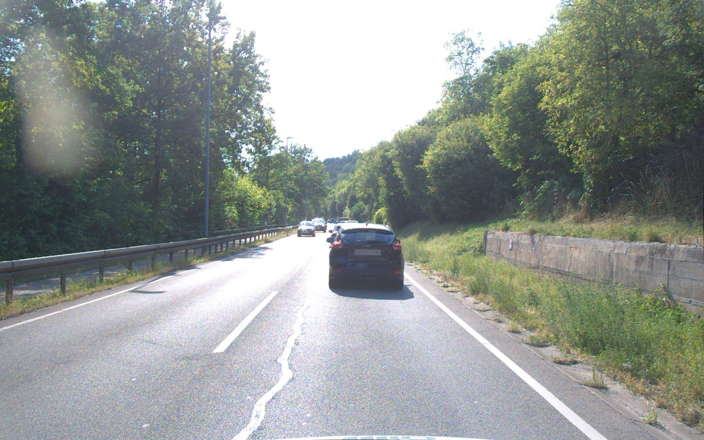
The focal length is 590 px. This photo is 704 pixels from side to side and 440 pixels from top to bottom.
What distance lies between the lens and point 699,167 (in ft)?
39.3

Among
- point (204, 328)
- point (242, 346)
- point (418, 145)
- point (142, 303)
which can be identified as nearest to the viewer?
point (242, 346)

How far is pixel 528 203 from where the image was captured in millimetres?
22556

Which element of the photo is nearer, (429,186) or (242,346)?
(242,346)

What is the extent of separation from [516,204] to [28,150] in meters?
19.7

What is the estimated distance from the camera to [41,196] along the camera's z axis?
1686 cm

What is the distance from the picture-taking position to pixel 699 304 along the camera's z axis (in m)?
7.93

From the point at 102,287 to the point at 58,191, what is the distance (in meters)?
7.33

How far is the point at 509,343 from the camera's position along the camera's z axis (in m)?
7.71

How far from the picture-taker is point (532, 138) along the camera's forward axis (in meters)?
23.2

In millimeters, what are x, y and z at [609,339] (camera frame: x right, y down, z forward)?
(2817, 1315, 6623)

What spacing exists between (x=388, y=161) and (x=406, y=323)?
1686 inches

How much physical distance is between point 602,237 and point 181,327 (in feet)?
26.7

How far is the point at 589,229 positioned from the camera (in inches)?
566

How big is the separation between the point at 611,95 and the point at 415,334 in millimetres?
9543

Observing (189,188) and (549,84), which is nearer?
(549,84)

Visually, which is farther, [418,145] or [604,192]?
[418,145]

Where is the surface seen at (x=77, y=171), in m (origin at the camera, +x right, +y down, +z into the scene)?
(-9.36, -1.43, 19.77)

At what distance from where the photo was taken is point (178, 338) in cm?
772

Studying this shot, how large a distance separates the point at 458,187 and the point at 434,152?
2.71 metres

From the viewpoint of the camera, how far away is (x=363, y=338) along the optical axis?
7.76 m

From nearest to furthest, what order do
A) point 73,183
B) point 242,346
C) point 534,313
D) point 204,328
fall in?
point 242,346 → point 204,328 → point 534,313 → point 73,183

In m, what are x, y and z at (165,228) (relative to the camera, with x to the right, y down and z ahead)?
(-9.68, 0.59, 29.75)
